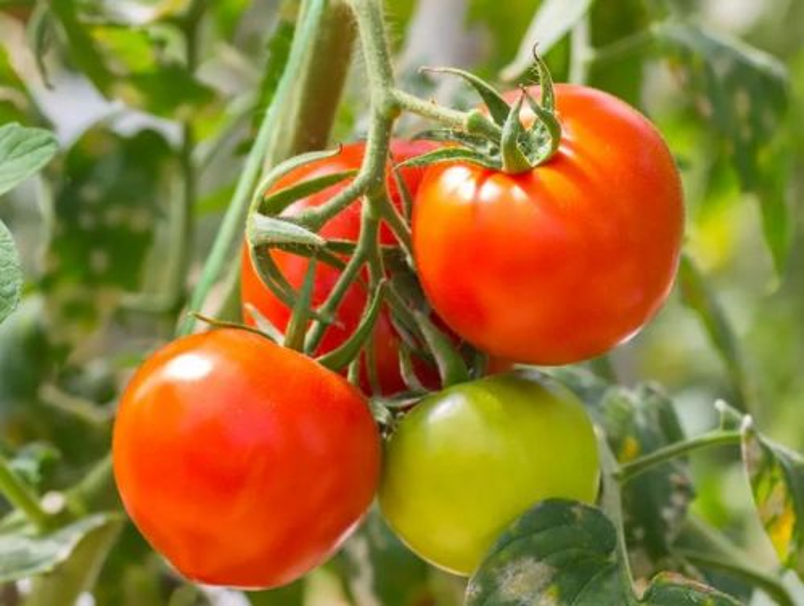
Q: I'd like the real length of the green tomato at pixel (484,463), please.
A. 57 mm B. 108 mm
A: A
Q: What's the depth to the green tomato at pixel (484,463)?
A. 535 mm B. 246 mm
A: A
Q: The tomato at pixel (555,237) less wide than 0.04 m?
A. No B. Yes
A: A
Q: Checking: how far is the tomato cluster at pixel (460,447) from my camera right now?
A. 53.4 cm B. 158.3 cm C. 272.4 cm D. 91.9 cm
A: A
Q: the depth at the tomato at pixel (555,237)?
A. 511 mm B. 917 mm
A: A
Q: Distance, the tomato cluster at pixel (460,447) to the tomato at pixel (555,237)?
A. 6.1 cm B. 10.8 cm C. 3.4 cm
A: A
